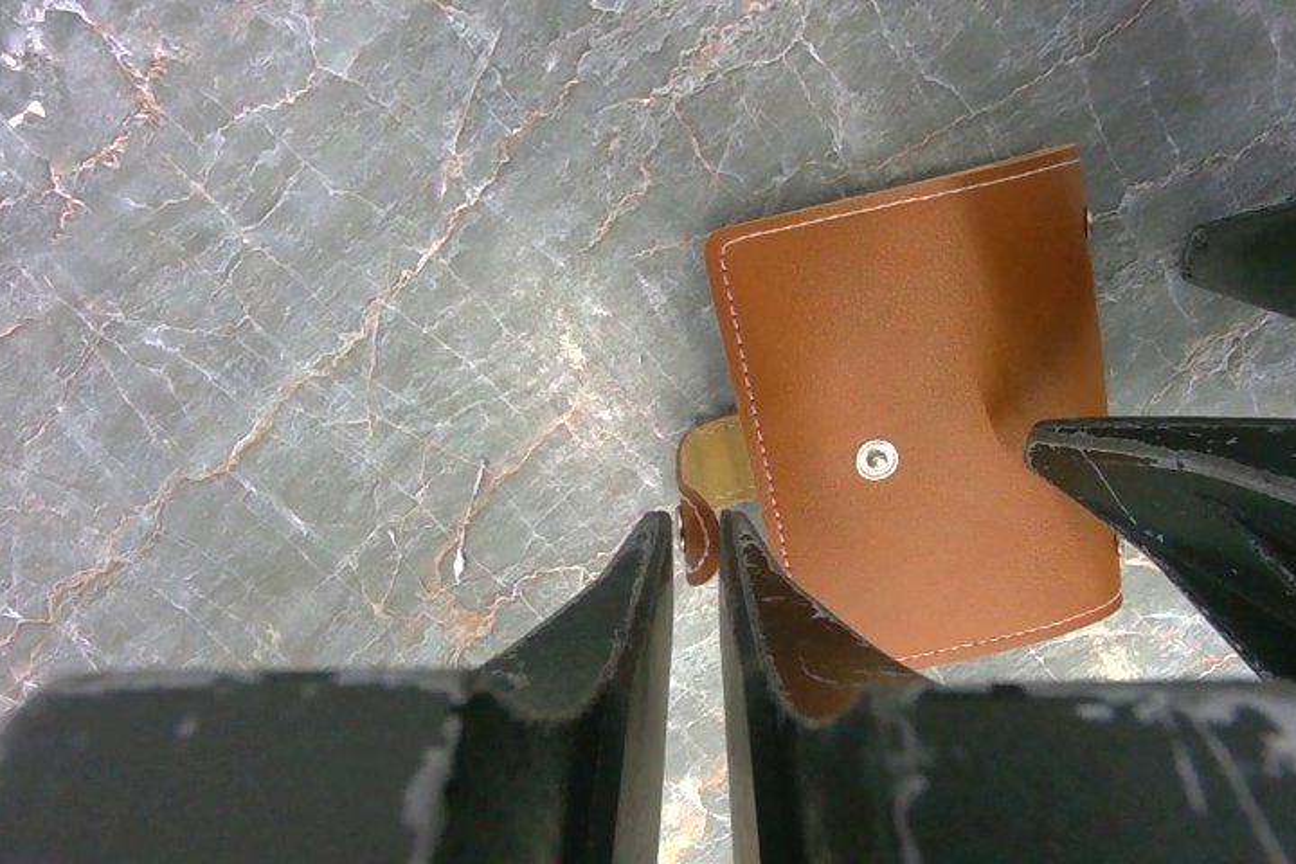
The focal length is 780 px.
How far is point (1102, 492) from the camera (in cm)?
13.7
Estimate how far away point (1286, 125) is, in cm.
15.9
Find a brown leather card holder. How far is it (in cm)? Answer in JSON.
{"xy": [906, 296], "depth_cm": 15.2}
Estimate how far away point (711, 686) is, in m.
0.207
